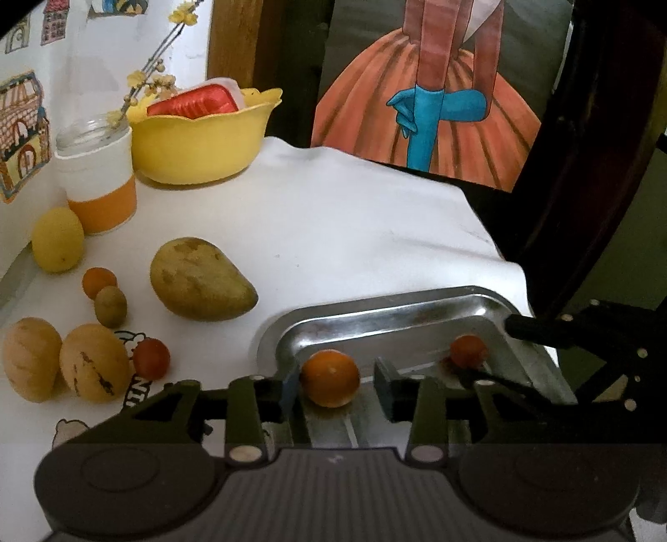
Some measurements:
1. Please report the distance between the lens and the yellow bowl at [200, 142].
It's about 10.5 inches away.
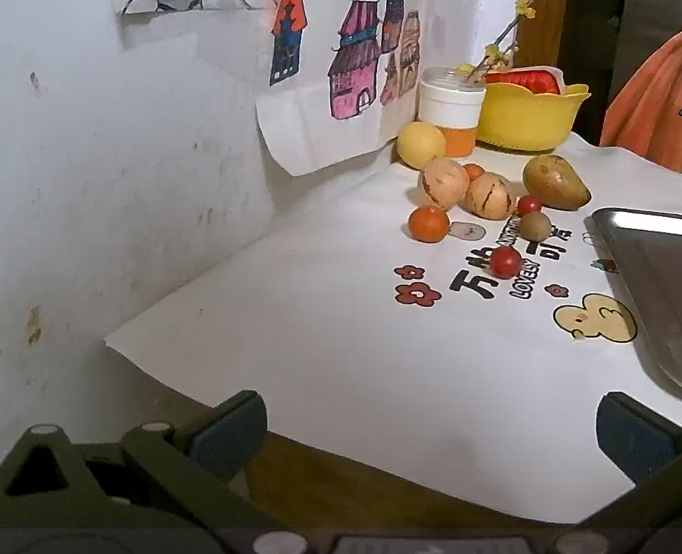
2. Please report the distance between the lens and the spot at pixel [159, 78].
It's about 10.8 inches away.
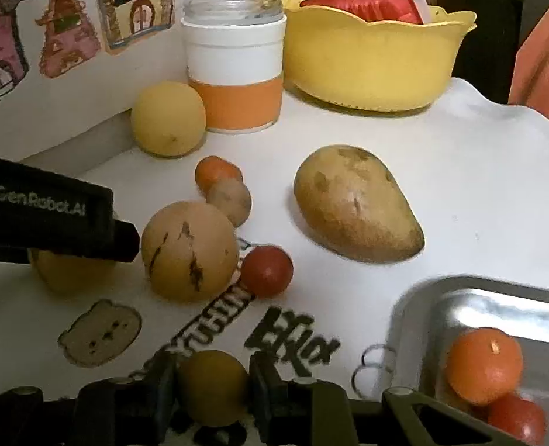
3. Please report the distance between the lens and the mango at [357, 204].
It's about 8.1 inches away.
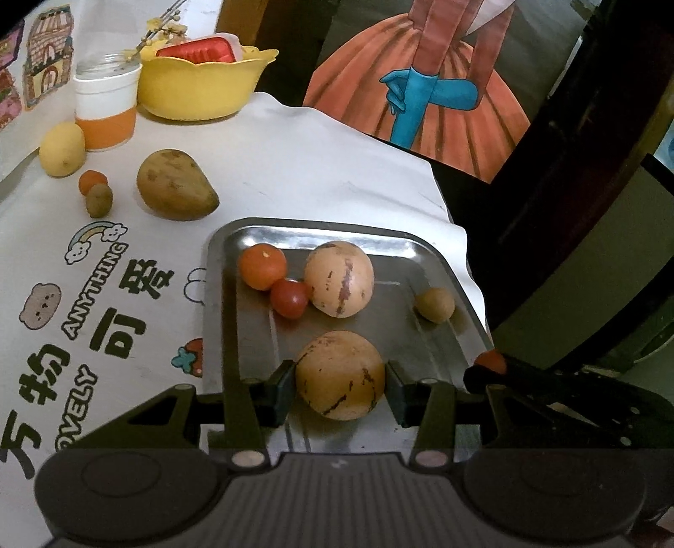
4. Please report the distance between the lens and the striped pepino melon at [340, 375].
It's about 5.3 inches away.
